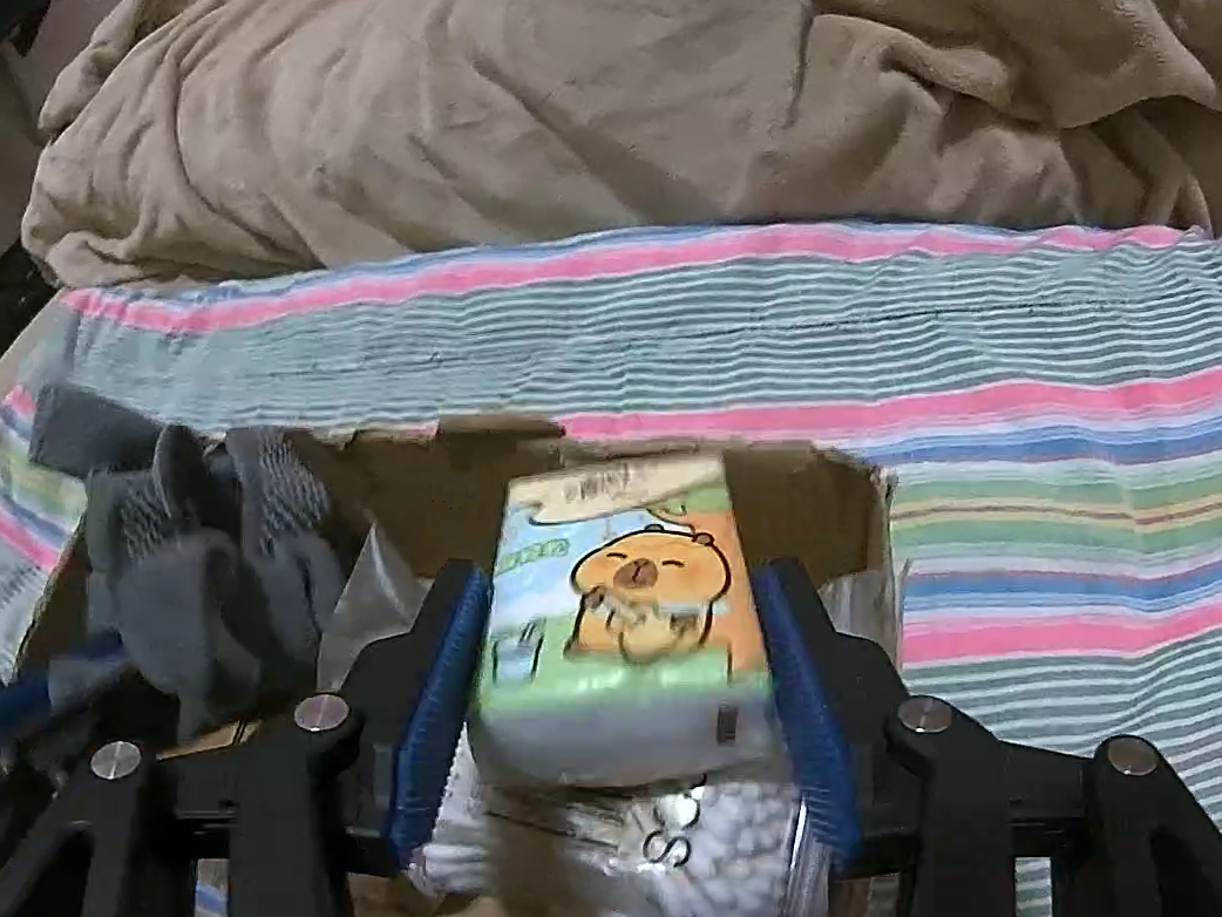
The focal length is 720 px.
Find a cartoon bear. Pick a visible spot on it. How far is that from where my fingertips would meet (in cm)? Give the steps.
Where the fingertips would meet: at (628, 588), depth ≈ 12.9 cm
Cartoon bear: at (647, 590), depth ≈ 11.0 cm
Ahead = object depth − fingertip depth = 11.0 − 12.9 = -1.9 cm
Right of the fingertips ≈ 0.3 cm
Down from the fingertips ≈ -0.5 cm
Total distance = √(ahead² + right² + down²) = √((-1.9)² + 0.3² + (-0.5)²) = 2.0 cm
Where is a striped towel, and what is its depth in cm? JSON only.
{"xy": [1202, 495], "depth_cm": 18.5}
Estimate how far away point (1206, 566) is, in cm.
17.4
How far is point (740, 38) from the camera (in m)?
0.263
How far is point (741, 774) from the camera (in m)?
0.110
